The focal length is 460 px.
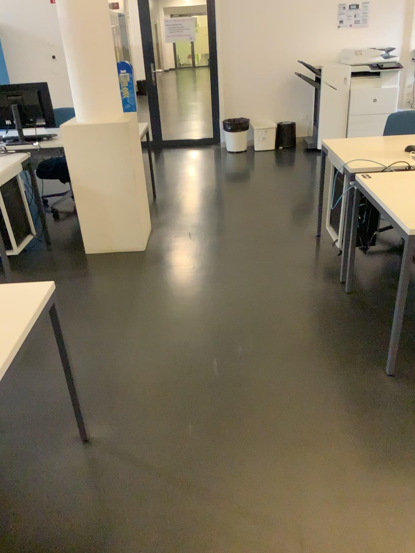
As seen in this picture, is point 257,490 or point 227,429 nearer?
point 257,490

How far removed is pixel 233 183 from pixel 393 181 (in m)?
2.72

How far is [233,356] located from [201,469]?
0.69 m

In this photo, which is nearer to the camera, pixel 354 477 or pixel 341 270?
pixel 354 477

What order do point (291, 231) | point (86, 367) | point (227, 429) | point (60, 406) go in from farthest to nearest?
point (291, 231), point (86, 367), point (60, 406), point (227, 429)

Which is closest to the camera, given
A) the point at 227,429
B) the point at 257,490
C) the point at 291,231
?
the point at 257,490

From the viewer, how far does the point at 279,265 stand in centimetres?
321

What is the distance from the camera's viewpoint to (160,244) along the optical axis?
367cm

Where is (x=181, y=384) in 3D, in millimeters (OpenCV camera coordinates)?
(-117, 535, 2168)

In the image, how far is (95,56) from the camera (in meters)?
3.07

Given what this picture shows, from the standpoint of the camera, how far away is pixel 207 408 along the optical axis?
2.02 metres

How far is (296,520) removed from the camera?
153 centimetres

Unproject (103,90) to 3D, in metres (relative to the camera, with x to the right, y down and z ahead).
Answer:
(-0.71, -1.24, 3.18)

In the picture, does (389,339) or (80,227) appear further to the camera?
(80,227)

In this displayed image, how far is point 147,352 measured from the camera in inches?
94.6

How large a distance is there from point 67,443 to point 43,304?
682 millimetres

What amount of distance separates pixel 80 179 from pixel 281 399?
2182 millimetres

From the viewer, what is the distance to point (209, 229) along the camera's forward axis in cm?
388

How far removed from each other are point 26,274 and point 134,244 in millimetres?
811

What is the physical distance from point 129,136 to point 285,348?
185cm

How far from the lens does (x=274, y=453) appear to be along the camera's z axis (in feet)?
5.82

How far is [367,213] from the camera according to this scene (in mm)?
2766

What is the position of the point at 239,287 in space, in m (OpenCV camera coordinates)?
(0.21, 0.11, 2.97)
